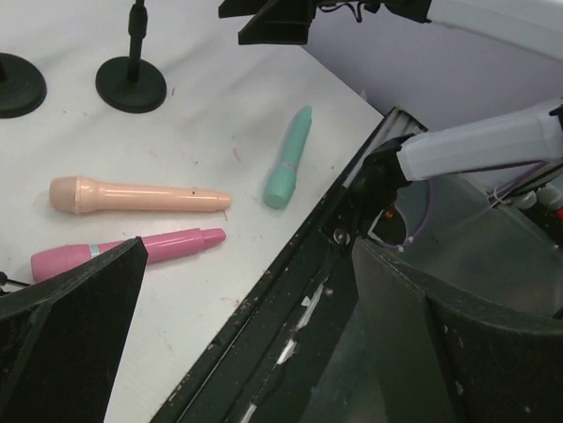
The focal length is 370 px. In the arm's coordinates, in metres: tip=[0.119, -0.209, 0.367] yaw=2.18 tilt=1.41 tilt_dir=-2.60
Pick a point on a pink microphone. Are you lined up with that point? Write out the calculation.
Pink microphone: at (53, 262)
Spot straight below the gripper: (152, 357)
Gap right in the image ~ -0.125 m
Gap up in the image ~ 0.087 m
Image right, in the arm's axes = (cos(yaw), sin(yaw)) = (cos(2.18), sin(2.18)) = (-0.572, 0.820)
Image up, in the arm's axes = (-sin(yaw), cos(yaw)) = (-0.820, -0.572)
Move = gap right * image right + gap up * image up = -0.125 * (-0.572, 0.820) + 0.087 * (-0.820, -0.572) = (0.000, -0.152) m
Goal = tip + move = (0.119, -0.209) + (0.000, -0.152) = (0.119, -0.361) m
Distance to move = sqrt(0.000**2 + (-0.152)**2) = 0.152 m
Lined up (within 0.02 m)? 0.152 >= 0.02, so no
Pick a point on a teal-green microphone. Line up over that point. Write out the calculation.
Teal-green microphone: at (281, 182)
Spot straight below the gripper: (152, 357)
Gap right in the image ~ 0.156 m
Gap up in the image ~ 0.255 m
Image right, in the arm's axes = (cos(yaw), sin(yaw)) = (cos(2.18), sin(2.18)) = (-0.572, 0.820)
Image up, in the arm's axes = (-sin(yaw), cos(yaw)) = (-0.820, -0.572)
Move = gap right * image right + gap up * image up = 0.156 * (-0.572, 0.820) + 0.255 * (-0.820, -0.572) = (-0.298, -0.018) m
Goal = tip + move = (0.119, -0.209) + (-0.298, -0.018) = (-0.179, -0.227) m
Distance to move = sqrt((-0.298)**2 + (-0.018)**2) = 0.299 m
Lined up before the move (within 0.02 m)? 0.299 >= 0.02, so no
